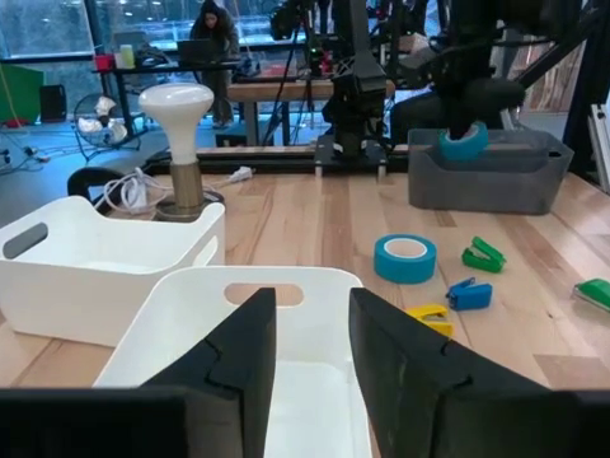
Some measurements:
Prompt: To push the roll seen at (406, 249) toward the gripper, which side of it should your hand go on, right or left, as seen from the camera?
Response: right

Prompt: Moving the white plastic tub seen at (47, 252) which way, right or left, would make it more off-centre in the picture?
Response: left

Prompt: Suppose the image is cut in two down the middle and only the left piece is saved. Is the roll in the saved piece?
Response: no

